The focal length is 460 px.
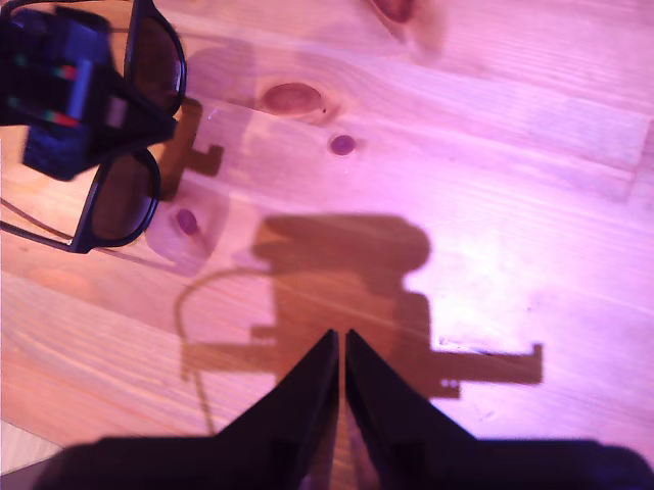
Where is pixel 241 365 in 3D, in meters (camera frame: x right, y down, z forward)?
(-0.052, 0.067, 0.260)

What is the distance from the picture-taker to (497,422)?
234mm

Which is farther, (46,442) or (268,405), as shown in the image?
(46,442)

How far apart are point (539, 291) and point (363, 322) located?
0.091 meters

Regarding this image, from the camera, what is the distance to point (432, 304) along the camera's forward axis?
245mm

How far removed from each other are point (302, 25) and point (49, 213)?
7.62 inches

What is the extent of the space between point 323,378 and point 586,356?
0.183 m

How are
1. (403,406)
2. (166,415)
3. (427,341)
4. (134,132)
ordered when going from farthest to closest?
(166,415) > (427,341) > (134,132) > (403,406)

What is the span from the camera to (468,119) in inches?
9.82

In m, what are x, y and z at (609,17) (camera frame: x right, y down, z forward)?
(0.144, -0.120, 0.241)

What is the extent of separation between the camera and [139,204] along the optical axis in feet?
0.879

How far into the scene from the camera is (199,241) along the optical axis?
27.0 cm

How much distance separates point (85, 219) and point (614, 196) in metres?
0.264

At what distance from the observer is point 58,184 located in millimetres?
290

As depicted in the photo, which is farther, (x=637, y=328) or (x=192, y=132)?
(x=192, y=132)

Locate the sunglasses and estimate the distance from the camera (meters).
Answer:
[123,194], 0.255 meters

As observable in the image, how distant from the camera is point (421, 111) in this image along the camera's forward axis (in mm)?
254

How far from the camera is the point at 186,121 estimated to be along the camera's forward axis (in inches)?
10.96
